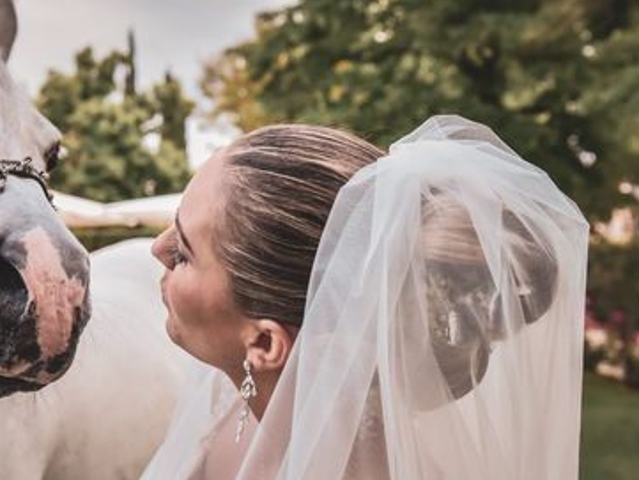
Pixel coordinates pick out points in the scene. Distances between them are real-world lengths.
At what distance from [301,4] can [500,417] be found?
6.95 meters

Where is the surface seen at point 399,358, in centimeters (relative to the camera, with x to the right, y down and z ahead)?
(14, 21, 130)

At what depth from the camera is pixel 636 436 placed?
346 inches

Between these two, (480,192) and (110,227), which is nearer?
(480,192)

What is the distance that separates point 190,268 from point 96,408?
141 centimetres

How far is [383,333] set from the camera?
126 centimetres

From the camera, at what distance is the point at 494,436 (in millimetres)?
1384

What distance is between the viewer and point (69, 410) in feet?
7.88

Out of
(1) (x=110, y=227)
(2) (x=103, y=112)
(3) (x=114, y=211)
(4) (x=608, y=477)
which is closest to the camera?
(4) (x=608, y=477)

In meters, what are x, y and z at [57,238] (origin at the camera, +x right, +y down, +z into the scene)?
(-0.53, 0.00, 1.41)

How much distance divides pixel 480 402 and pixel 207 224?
24.6 inches

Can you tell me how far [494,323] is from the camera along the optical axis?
51.9 inches

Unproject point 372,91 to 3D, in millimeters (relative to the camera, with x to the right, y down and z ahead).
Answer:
(509, -1455, 7192)

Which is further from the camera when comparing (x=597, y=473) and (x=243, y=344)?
(x=597, y=473)

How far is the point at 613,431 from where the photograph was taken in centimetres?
897

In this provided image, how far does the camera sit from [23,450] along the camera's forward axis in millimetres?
2088

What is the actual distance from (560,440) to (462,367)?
26cm

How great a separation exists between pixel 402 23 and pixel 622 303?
797 centimetres

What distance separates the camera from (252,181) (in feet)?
4.35

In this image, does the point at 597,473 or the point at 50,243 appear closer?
the point at 50,243

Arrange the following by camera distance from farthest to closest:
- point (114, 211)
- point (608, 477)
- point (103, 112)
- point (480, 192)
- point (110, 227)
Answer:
point (103, 112) > point (110, 227) > point (114, 211) > point (608, 477) > point (480, 192)

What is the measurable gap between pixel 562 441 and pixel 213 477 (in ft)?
2.50

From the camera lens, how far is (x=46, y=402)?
225 centimetres
